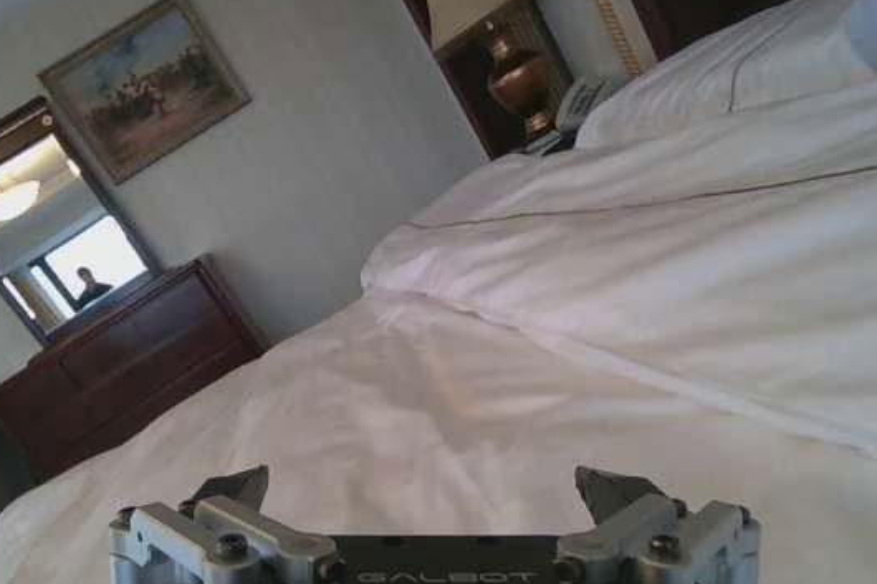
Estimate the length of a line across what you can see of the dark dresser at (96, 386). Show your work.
Physical size ≈ 112.8 cm
Edge pixels: (11, 441), (229, 303)
Apparent size = √((229 - 11)² + (441 - 303)²) = 258 px
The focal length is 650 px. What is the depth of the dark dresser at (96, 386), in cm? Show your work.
Distance from the camera = focal length · physical size / apparent size = 650 · 112.8 / 258 = 284.2 cm
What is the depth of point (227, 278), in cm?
333.1
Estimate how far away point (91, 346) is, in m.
2.815
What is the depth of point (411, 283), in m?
1.135
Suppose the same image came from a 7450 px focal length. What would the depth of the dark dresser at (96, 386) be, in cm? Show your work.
Distance from the camera = focal length · physical size / apparent size = 7450 · 112.8 / 258 = 3257.2 cm
